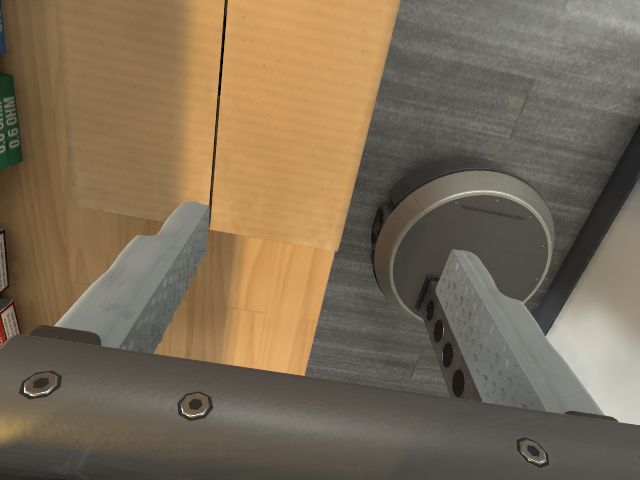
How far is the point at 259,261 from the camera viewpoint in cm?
45.2

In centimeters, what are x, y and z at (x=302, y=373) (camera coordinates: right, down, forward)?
(-2.3, 17.6, 53.1)

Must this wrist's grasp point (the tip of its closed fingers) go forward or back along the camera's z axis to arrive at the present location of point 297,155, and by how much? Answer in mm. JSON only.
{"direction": "forward", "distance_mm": 148}

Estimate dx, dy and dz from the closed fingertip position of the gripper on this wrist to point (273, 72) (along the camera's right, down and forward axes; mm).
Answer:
(-35, -118, 121)

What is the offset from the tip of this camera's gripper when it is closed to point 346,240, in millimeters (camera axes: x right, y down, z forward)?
(93, -2, 1301)

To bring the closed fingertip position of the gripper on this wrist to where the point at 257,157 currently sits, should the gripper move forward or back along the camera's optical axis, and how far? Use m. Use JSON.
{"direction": "forward", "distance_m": 0.148}

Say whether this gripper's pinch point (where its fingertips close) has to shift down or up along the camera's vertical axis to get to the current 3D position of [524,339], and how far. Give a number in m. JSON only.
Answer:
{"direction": "down", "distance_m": 0.023}

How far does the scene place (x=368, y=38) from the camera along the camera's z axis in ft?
0.865

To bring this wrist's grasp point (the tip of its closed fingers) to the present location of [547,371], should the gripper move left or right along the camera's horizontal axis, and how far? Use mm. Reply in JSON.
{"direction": "right", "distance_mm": 52}

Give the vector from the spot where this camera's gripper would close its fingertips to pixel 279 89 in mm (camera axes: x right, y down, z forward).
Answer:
(-31, -108, 126)

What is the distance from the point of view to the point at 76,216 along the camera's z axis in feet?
1.402

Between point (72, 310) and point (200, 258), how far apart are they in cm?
5.7

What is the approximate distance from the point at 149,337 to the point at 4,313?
49.4 cm

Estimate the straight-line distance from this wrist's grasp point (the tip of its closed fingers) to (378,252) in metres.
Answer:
1.104

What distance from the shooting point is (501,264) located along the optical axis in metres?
1.201

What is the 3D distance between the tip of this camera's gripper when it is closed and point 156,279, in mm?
69

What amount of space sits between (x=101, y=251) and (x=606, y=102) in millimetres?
1434

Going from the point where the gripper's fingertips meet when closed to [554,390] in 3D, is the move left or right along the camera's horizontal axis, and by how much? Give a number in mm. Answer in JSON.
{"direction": "right", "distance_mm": 50}

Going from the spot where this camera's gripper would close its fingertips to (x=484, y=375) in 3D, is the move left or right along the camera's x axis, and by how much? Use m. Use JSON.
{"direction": "right", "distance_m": 0.043}

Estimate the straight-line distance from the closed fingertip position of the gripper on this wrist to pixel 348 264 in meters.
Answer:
1.354
